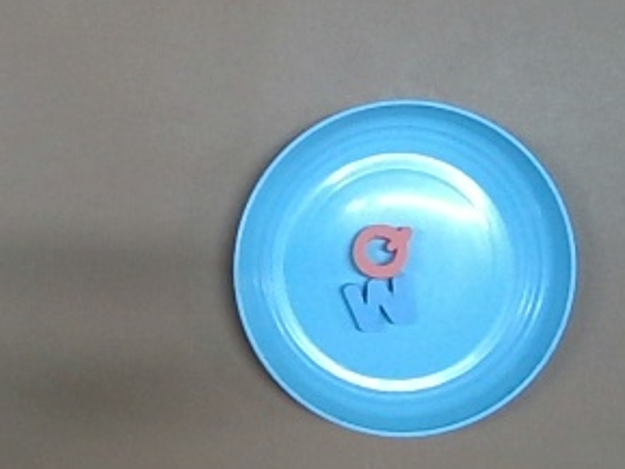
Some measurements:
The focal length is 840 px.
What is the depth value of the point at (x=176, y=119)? 510 mm.
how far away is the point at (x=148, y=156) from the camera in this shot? 511 mm.
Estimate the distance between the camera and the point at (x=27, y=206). 509 mm.
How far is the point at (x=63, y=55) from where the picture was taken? 505 mm.
